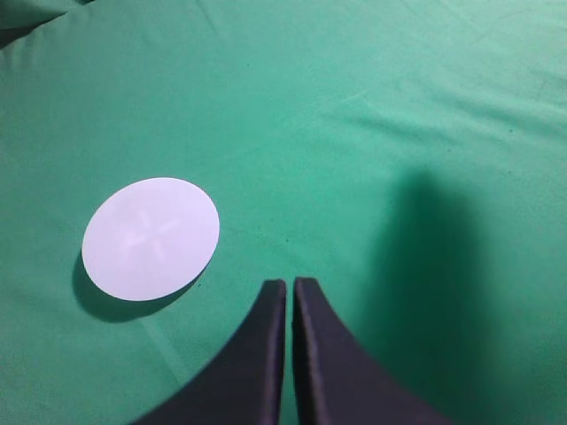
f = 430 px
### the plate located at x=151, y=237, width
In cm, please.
12.0 centimeters

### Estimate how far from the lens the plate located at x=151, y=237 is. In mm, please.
382 millimeters

